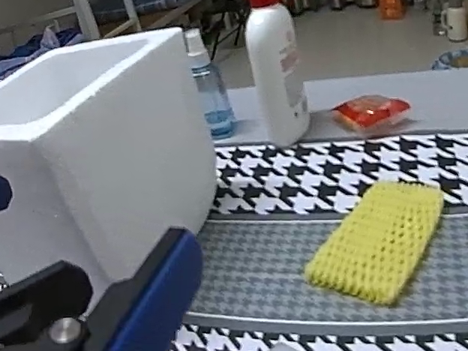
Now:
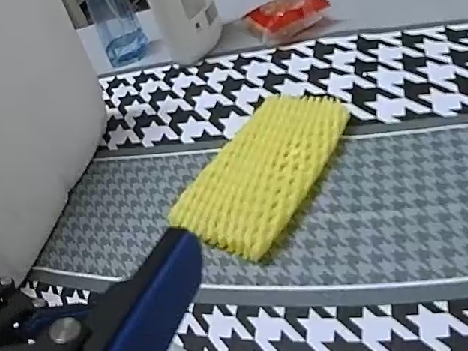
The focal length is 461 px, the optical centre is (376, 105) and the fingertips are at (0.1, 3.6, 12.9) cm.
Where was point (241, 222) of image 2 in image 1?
[375, 274]
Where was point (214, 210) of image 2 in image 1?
[350, 265]
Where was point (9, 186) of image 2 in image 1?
[147, 236]
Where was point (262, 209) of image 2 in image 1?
[392, 265]
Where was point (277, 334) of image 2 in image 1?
out of view
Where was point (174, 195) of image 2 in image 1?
[300, 254]
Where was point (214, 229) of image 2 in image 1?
[352, 279]
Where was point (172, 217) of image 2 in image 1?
[310, 271]
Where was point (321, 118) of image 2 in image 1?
[425, 200]
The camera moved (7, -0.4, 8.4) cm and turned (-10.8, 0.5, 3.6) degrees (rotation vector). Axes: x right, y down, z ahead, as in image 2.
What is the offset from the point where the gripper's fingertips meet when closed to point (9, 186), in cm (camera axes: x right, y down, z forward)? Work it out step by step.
Match in image 1: (147, 236)
Lens distortion: too large to triangulate
Estimated depth ≈ 21.5 cm
Right of the camera ≈ -22.8 cm
Down from the camera ≈ 5.0 cm
From the fingertips = (right, down, depth) − fingertips = (-22.8, 5.0, 21.5) − (0.1, 3.6, 12.9) = (-22.9, 1.4, 8.6) cm
Between the fingers? no
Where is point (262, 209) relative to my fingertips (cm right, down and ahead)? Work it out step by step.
Match in image 1: (392, 265)
Lens distortion: small
With the camera's turn undone = (392, 265) rotated by (10.8, -0.5, -3.6) degrees = (394, 171)
Parallax in x = 394 − 262 = 132 px
Pixels from centre = 394 − 376 = 18 px
Depth = (focal length × move right − pixels from centre × move ahead) / parallax = (461 × 7 − 18 × 8.4) / 132 = (3227 − 151.2) / 132 = 3075.8 / 132 = 23.3 cm
Right of the camera ≈ -6.0 cm
Down from the camera ≈ 5.5 cm
From the fingertips = (right, down, depth) − fingertips = (-6.0, 5.5, 23.3) − (0.1, 3.6, 12.9) = (-6.1, 1.9, 10.4) cm
Between the fingers? no
